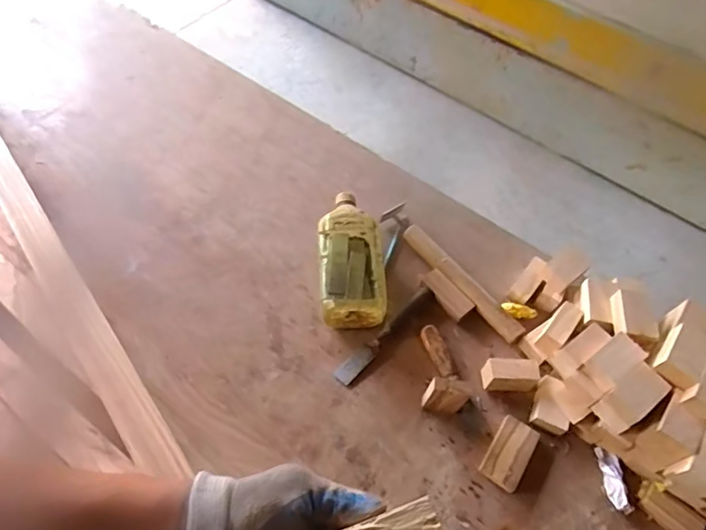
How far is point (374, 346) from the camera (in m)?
0.697
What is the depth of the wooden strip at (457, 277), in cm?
74.0
